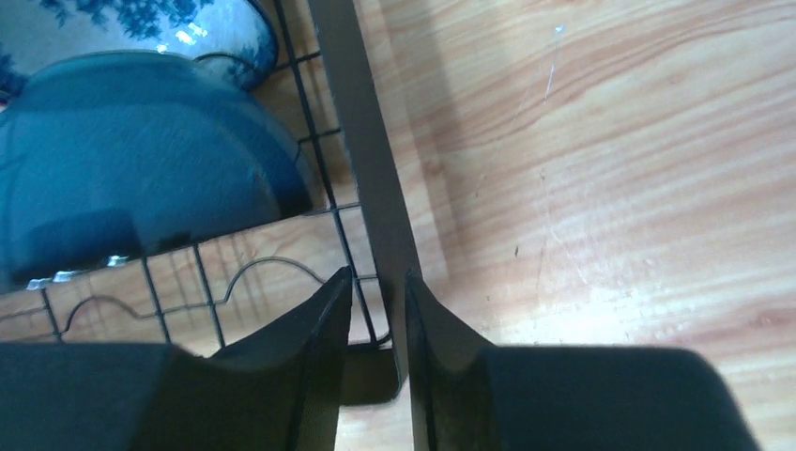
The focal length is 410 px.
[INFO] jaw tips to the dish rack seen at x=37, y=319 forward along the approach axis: 57 mm
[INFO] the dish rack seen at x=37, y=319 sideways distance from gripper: Left by 264 mm
